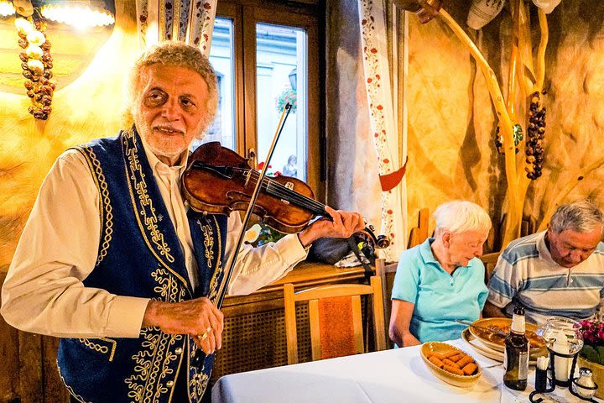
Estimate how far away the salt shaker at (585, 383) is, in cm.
132.4
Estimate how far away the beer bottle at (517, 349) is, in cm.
136.4
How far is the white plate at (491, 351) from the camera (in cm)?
160.7
